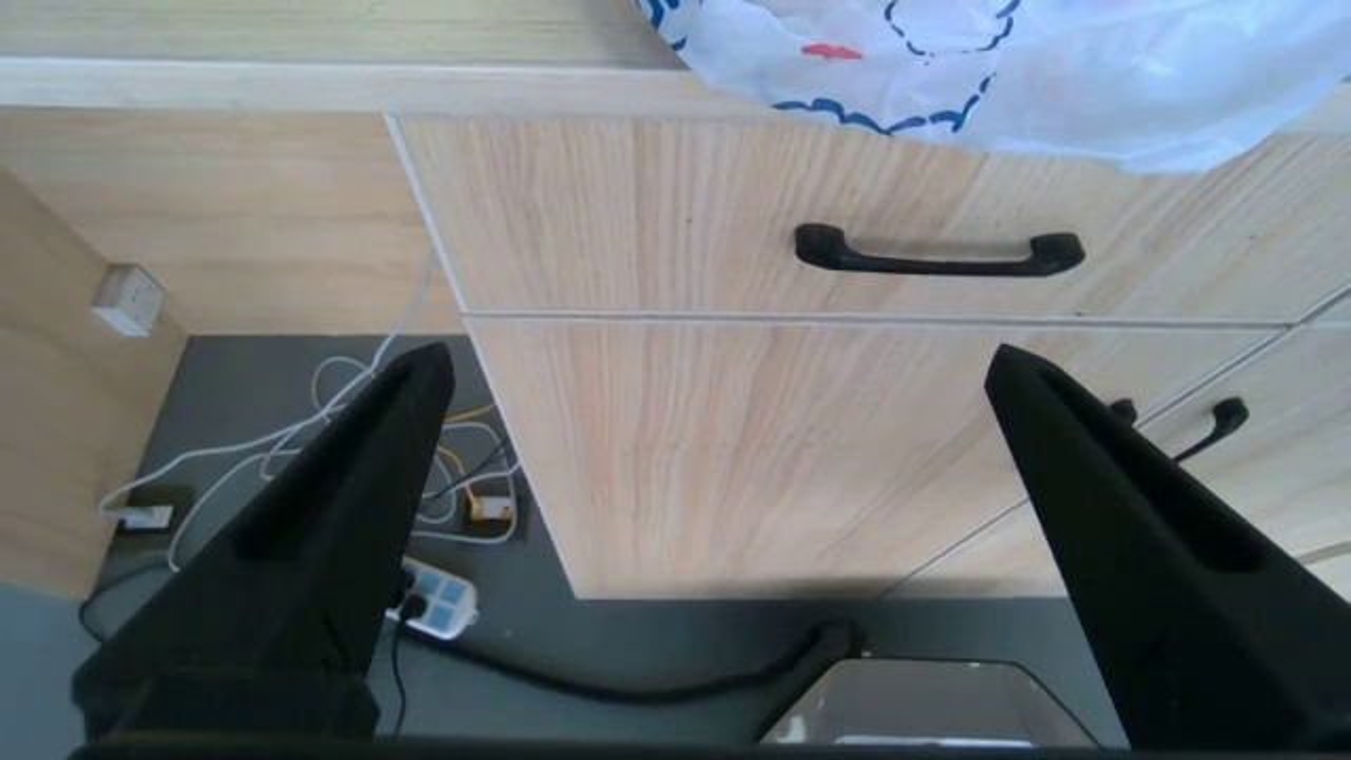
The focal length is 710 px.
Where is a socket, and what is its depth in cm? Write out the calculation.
Location: (127, 302)
Opposite edges: (116, 330), (143, 270)
Size in pixels = √((143 − 116)² + (330 − 270)²) = 66 px
Physical size ≈ 9.3 cm
Distance from the camera = focal length × physical size ÷ size in pixels = 710 × 9.3 ÷ 66 = 100.0 cm
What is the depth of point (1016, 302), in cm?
35.8
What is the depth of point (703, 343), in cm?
38.9
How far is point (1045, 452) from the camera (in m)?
0.111
